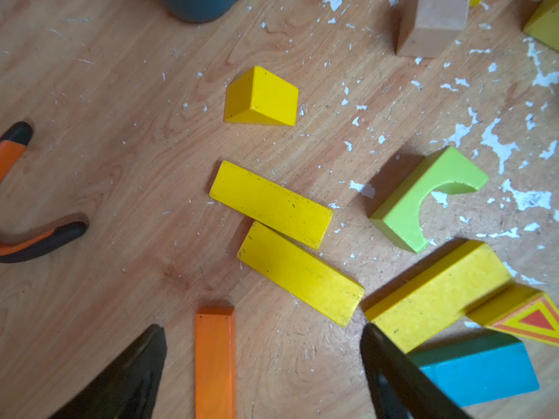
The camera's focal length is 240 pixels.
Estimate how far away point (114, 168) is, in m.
0.21
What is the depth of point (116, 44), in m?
0.21
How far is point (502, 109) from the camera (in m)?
0.17
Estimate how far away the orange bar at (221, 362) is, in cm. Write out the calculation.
True size ≈ 3.1 cm
Opposite edges: (195, 362), (236, 362)
Apparent size = 236 − 195 = 41 px
Depth = focal length × true size ÷ apparent size = 240 × 3.1 ÷ 41 = 18.1 cm
